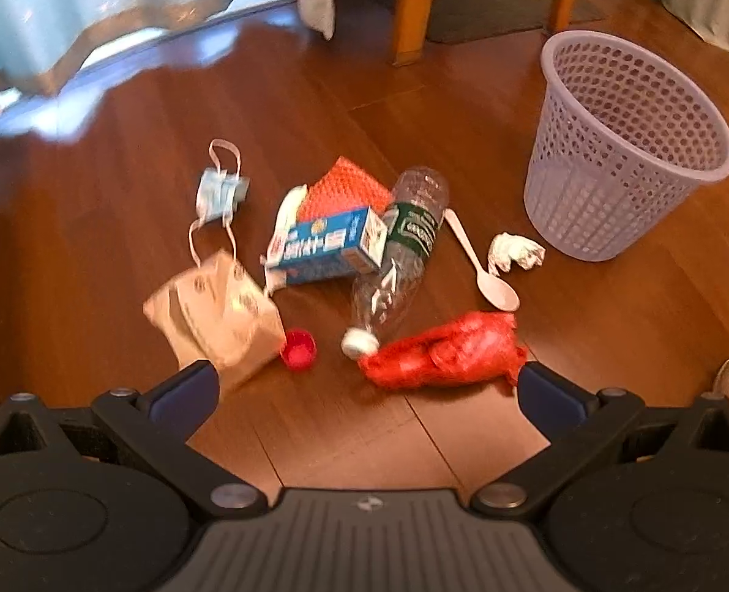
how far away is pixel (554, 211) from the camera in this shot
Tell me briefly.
The z-distance from the camera to pixel (554, 211) is 451 millimetres.
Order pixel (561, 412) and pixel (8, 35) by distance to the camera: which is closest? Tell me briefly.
Depth-wise, of pixel (561, 412) and pixel (8, 35), the nearer is pixel (561, 412).
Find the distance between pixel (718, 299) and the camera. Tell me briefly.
Pixel (718, 299) sits 472 millimetres from the camera.
